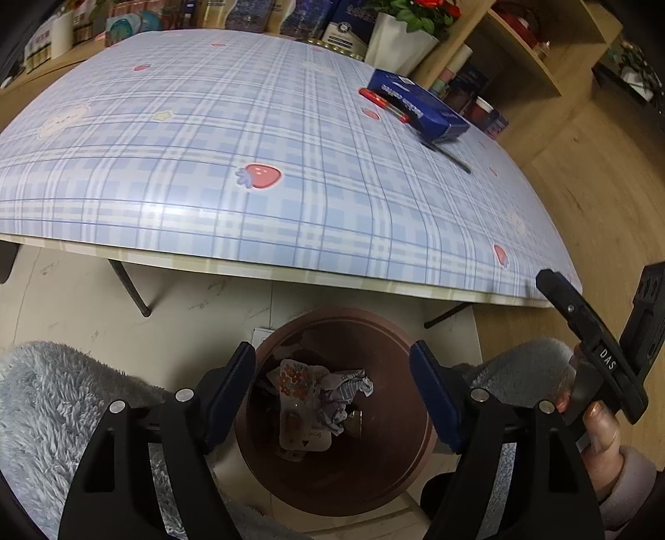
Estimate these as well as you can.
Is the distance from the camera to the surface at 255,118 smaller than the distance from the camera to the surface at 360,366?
Yes
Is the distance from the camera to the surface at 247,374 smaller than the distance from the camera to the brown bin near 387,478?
Yes
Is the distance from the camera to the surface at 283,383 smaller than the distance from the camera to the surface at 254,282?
Yes
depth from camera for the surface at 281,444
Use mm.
About 349 millimeters
